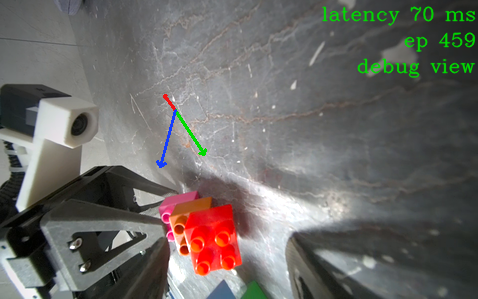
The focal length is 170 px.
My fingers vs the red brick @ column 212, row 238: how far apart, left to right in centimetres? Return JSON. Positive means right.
{"right_cm": -1.2}
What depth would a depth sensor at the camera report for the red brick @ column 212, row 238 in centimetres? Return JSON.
{"value_cm": 11.0}
